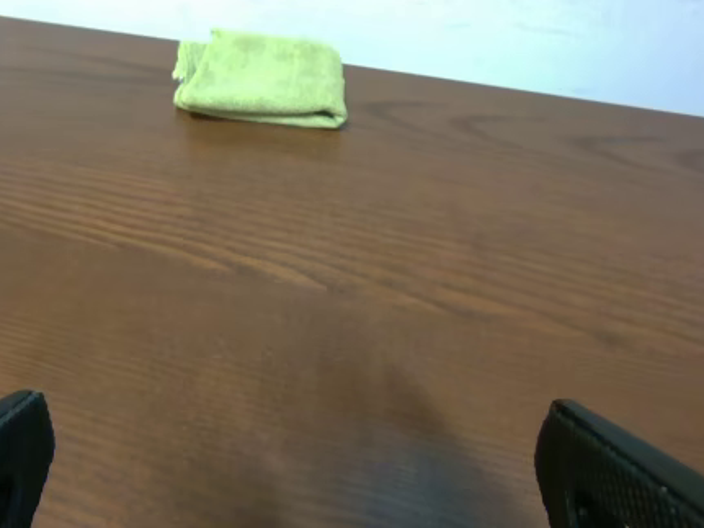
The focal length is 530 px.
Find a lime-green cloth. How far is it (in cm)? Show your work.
Location: (257, 77)
Opposite edges: (175, 68), (343, 87)
Apparent span = sqrt((343 - 175)**2 + (87 - 68)**2) = 169 px
Physical span ~ 15.7 cm
Depth = focal length * physical span / apparent span = 530 * 15.7 / 169 = 49.2 cm
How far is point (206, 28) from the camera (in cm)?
64.5
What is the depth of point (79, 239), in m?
0.346
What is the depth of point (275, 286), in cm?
32.4
